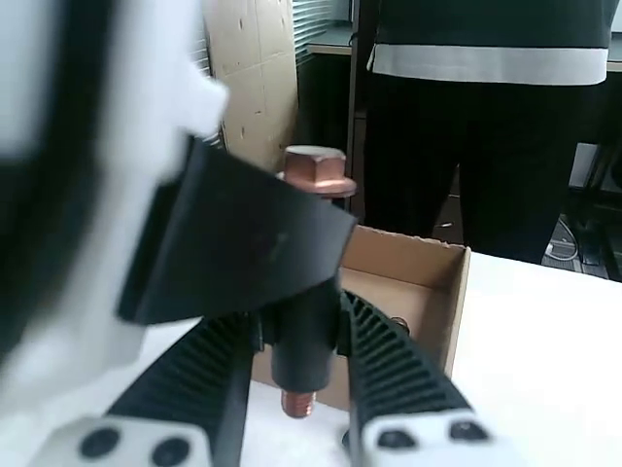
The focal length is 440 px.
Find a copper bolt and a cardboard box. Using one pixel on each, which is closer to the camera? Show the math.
Copper bolt: pixel (296, 404), depth ≈ 14.4 cm
Cardboard box: pixel (413, 277), depth ≈ 41.0 cm
Comparison: 14.4 < 41.0
Closer: copper bolt
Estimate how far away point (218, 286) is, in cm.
7.3
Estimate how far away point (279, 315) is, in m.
0.128
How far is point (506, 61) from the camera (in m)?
0.621
